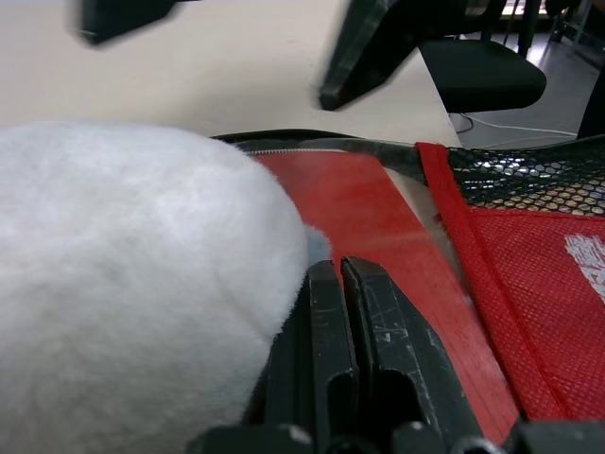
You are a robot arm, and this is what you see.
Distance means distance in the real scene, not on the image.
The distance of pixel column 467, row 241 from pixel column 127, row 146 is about 0.106 m.
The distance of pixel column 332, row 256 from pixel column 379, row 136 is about 0.116 m.
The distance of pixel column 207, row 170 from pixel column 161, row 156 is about 0.009 m.
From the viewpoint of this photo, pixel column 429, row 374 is 0.059 m away.
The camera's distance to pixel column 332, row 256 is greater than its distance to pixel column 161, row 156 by 0.048 m.
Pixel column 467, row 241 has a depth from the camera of 0.124 m.
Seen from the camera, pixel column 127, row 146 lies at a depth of 0.068 m.
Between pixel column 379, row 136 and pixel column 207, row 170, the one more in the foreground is pixel column 207, row 170.
